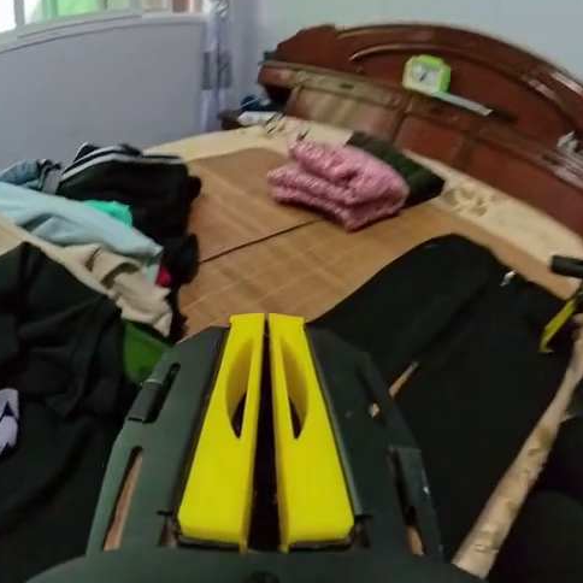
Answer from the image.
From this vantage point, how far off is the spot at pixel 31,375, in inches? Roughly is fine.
Somewhere near 11 in.

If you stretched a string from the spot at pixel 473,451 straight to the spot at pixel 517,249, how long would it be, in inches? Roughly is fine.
Best guess: 31 in.

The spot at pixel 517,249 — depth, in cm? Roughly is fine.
It's 98 cm away.

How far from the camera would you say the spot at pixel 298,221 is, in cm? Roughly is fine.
Close to 93 cm.

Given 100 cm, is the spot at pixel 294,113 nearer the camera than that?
Nope

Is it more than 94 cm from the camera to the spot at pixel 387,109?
Yep

